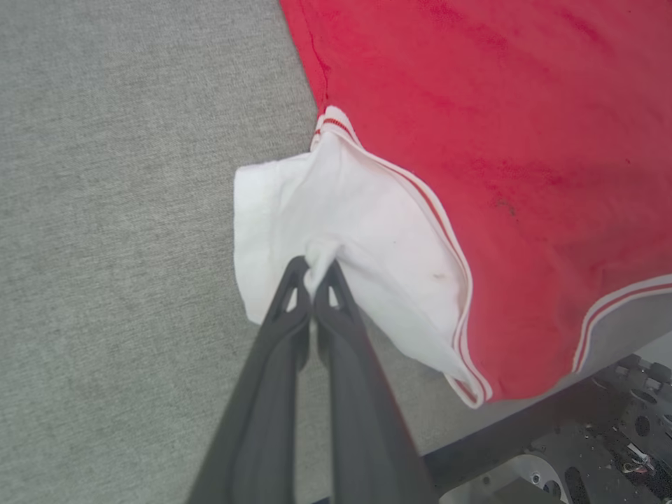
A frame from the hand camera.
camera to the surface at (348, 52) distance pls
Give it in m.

0.184

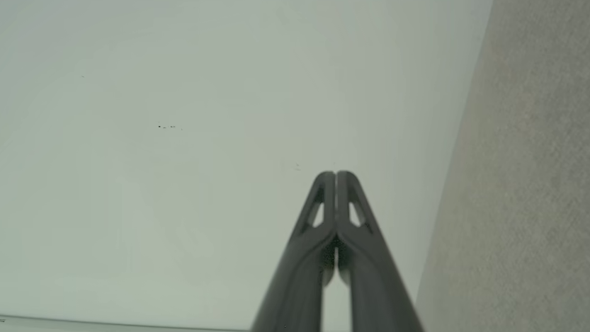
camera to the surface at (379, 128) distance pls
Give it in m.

0.592

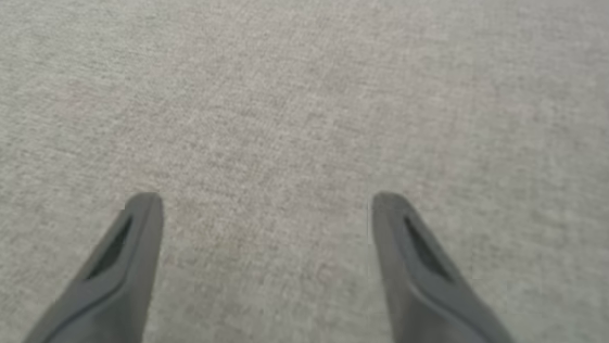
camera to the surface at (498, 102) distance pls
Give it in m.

0.161

